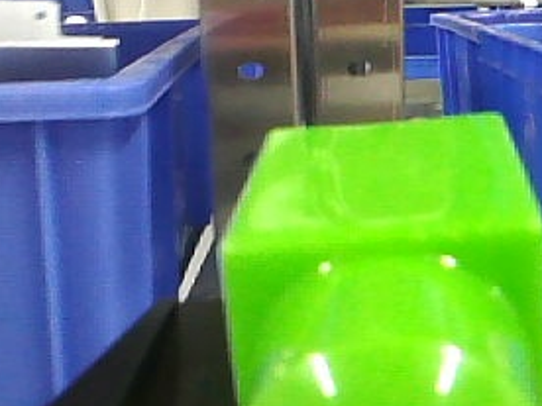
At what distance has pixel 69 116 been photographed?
1.367ft

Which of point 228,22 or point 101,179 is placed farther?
point 228,22

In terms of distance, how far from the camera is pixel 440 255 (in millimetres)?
88

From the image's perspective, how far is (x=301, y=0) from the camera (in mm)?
523

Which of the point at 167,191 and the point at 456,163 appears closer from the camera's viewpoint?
the point at 456,163

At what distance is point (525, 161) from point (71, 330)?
0.25 m

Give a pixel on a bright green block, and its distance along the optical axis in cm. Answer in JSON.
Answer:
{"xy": [379, 210], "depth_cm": 9.1}

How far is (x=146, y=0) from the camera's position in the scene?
8.134ft

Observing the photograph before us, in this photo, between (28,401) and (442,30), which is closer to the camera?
(28,401)

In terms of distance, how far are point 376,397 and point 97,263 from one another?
1.174 ft

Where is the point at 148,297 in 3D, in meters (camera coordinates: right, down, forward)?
(-0.061, 0.047, 0.510)

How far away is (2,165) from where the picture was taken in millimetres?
430

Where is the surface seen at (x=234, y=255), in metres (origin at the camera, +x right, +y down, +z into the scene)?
(-0.003, 0.005, 0.089)

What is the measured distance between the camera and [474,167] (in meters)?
0.10

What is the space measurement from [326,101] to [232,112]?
0.193 ft

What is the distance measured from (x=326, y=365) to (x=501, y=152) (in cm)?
3.7

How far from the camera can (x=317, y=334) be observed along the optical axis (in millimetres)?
82

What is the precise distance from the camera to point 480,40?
0.60 metres
